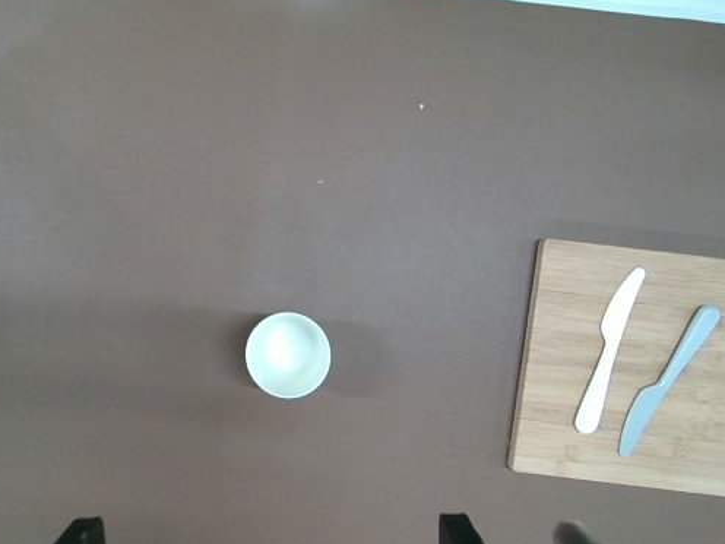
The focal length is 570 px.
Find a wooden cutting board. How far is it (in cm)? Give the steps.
Location: (700, 446)
Opposite edges: (640, 484), (667, 253)
Apparent span = sqrt((667 - 640)^2 + (484 - 253)^2) = 233 px
Real span ≈ 23.4 cm
Depth = focal length * real span / apparent span = 570 * 23.4 / 233 = 57.2 cm
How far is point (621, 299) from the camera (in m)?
0.559
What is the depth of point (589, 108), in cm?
56.8
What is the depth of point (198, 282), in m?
0.586
